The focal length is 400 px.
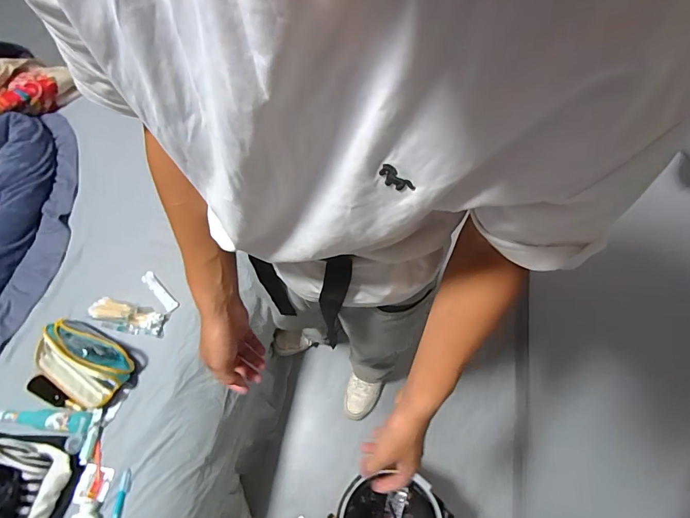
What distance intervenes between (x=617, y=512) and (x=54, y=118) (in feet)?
5.961

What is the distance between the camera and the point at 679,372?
1.997ft

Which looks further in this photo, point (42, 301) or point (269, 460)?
point (269, 460)

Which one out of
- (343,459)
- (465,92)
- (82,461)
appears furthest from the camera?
(343,459)

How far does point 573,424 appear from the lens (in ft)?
3.368

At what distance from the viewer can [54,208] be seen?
44.27 inches

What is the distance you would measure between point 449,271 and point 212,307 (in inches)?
11.60

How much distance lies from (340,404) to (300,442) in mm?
175

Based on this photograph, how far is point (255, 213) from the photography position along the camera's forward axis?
33.6cm

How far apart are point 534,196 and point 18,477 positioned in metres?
1.047

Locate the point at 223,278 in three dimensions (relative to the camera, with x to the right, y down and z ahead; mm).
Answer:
(-155, 25, 508)

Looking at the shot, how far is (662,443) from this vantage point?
0.650m

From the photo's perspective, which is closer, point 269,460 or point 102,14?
point 102,14

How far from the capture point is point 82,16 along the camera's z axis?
24.5cm

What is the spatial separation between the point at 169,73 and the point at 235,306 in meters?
0.330

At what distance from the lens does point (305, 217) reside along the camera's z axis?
1.139ft

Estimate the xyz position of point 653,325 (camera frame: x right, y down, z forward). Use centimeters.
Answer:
(52.6, 11.3, 68.2)

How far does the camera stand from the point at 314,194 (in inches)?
12.45

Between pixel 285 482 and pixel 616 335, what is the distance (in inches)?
40.33

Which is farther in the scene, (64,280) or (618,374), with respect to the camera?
(64,280)

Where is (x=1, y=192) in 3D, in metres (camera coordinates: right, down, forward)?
(-0.931, -0.179, 1.081)

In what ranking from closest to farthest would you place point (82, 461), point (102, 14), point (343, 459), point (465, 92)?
point (465, 92), point (102, 14), point (82, 461), point (343, 459)

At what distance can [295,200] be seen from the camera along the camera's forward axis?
331 millimetres
